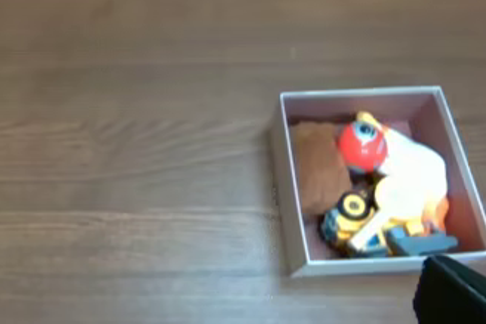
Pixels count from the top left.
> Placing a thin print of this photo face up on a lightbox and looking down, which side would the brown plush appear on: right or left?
right
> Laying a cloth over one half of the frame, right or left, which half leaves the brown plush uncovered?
left
